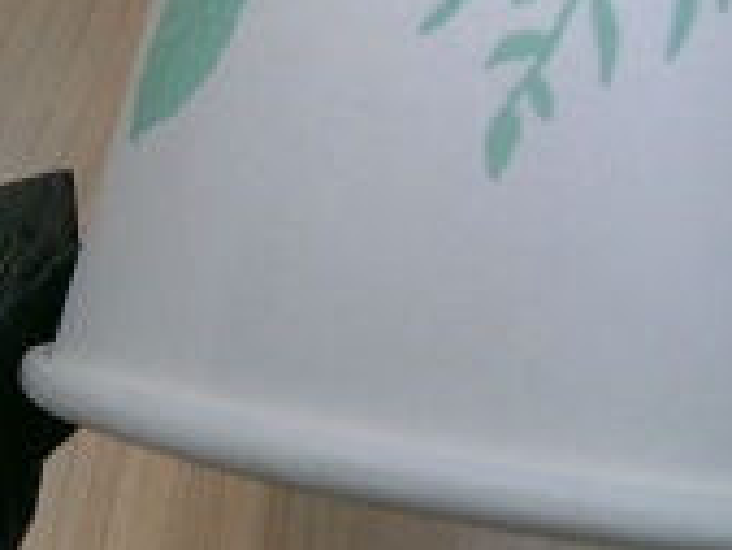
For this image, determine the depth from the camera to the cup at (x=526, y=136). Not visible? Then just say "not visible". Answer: Approx. 5.2 cm
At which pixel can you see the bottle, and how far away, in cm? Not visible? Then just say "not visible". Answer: not visible
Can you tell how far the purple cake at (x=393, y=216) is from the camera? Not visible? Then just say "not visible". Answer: not visible
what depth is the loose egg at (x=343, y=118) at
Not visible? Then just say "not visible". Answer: not visible
